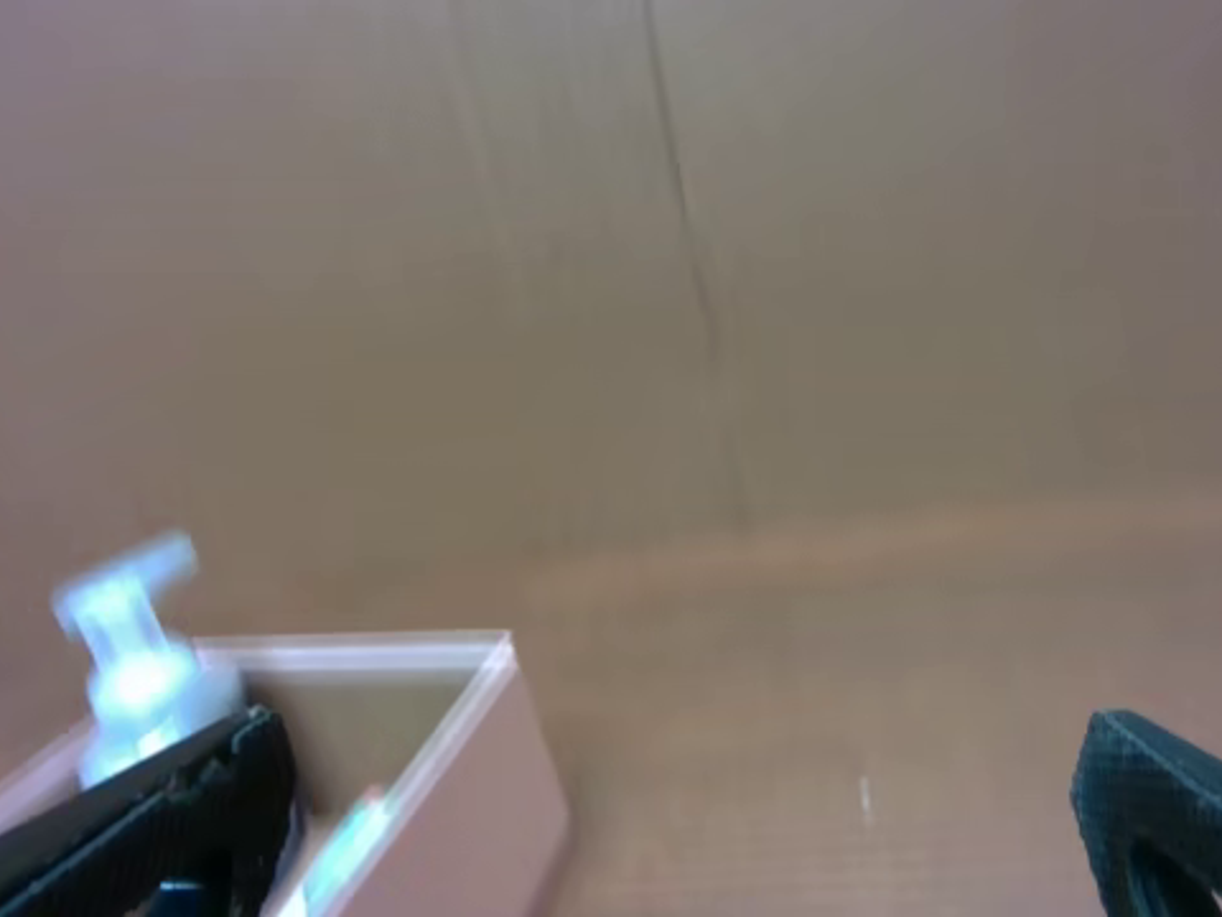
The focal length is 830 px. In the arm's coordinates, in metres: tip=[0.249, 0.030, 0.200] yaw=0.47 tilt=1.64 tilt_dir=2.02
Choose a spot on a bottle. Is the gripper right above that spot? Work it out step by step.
Bottle: at (156, 696)
Spot straight below the gripper: below the image
Error right in the image ≈ -0.244 m
Error up in the image ≈ 0.209 m
Image right, in the arm's axes = (cos(yaw), sin(yaw)) = (cos(0.47), sin(0.47)) = (0.892, 0.453)
Image up, in the arm's axes = (-sin(yaw), cos(yaw)) = (-0.453, 0.892)
Move = error right × image right + error up × image up = -0.244 × (0.892, 0.453) + 0.209 × (-0.453, 0.892) = (-0.312, 0.076) m
Target = tip + move = (0.249, 0.030) + (-0.312, 0.076) = (-0.063, 0.106) m
Distance to move = √((-0.312)² + 0.076²) = 0.321 m
Lined up (within 0.02 m)? 0.321 ≥ 0.02, so no
